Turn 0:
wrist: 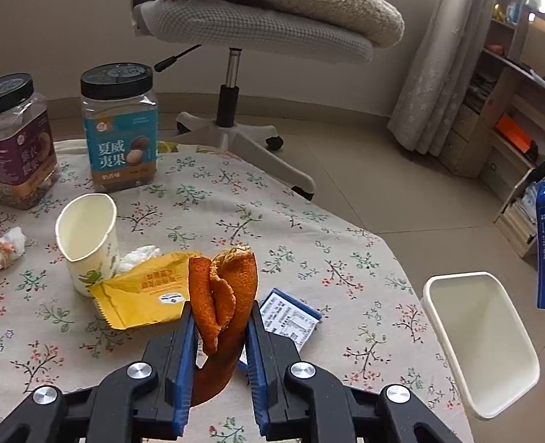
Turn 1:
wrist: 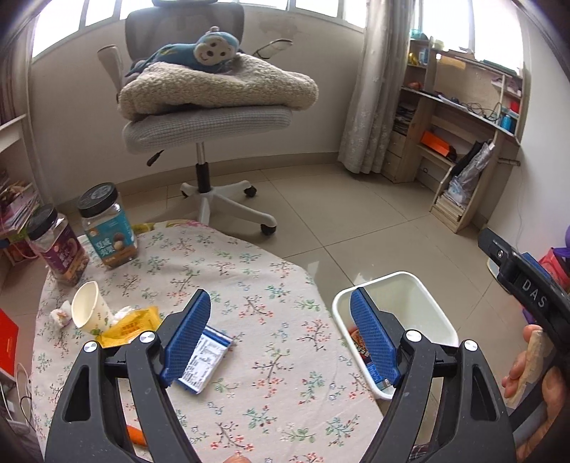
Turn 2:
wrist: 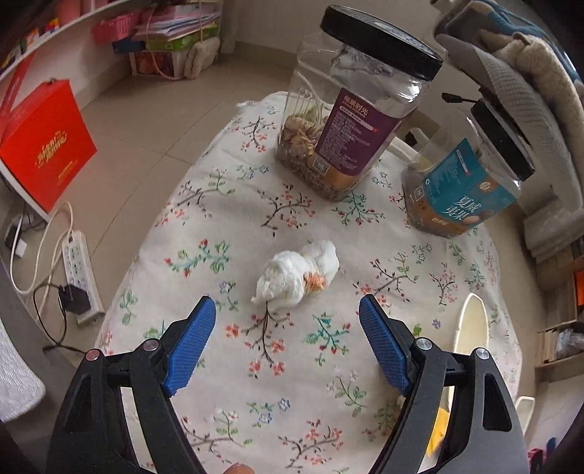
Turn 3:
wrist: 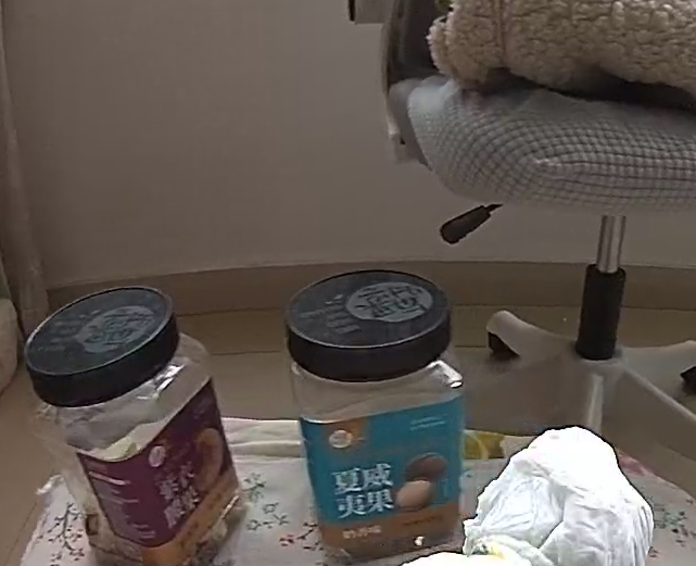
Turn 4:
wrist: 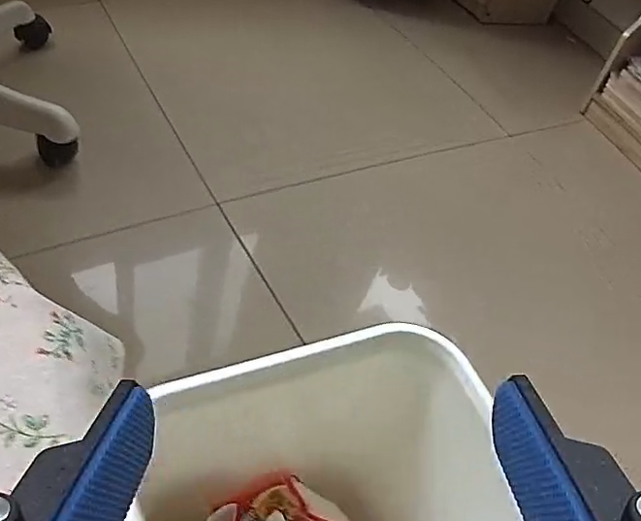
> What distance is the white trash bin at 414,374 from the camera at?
15.1in
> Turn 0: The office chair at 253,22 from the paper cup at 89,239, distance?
15.4in
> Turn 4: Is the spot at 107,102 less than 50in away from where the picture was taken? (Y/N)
Y
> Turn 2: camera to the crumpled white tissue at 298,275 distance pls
5.6in
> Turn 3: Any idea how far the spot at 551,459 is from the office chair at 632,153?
14.0in
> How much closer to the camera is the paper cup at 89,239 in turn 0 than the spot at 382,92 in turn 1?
30.4in
